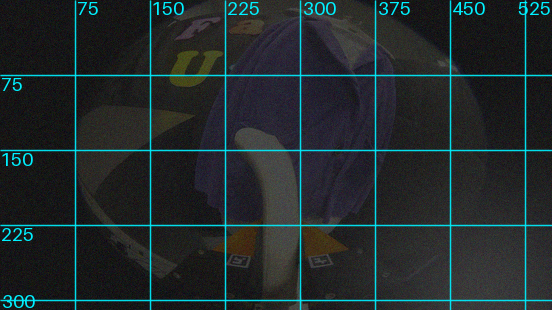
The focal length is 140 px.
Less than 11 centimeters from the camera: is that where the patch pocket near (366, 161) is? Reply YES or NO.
NO
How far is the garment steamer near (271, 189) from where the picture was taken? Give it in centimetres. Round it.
about 12 centimeters
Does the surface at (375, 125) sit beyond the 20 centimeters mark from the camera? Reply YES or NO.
YES
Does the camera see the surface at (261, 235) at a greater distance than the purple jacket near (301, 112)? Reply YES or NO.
NO
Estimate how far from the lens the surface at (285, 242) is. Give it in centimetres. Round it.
about 9 centimeters
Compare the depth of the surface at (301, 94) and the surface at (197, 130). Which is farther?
the surface at (197, 130)
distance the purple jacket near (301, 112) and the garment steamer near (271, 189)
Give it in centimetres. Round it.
about 18 centimeters
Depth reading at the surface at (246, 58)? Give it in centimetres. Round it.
about 19 centimeters
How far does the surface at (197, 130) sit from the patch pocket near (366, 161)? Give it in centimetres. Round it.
about 82 centimeters
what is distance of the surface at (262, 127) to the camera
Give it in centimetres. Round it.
about 23 centimeters
